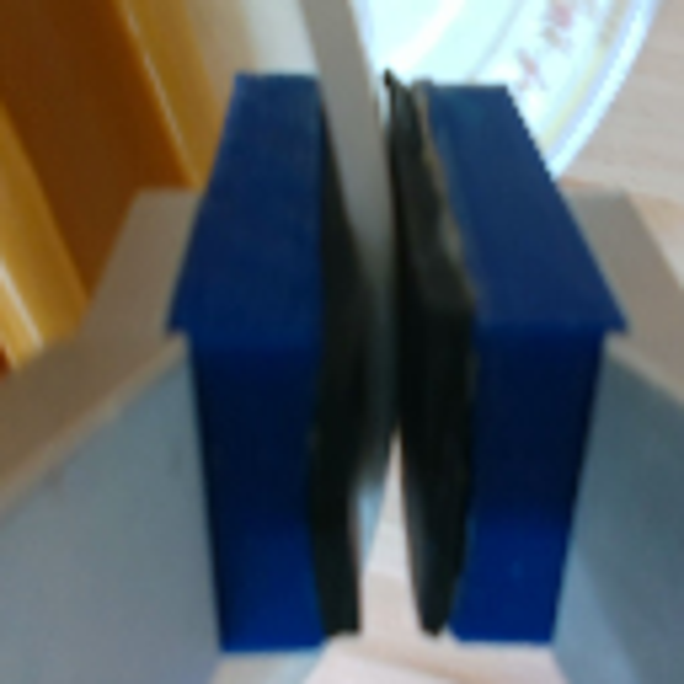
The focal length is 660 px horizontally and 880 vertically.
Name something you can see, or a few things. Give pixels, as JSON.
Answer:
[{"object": "hot dog", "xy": [66, 189]}]

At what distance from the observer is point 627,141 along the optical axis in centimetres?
23.8

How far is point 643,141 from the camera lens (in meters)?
0.238
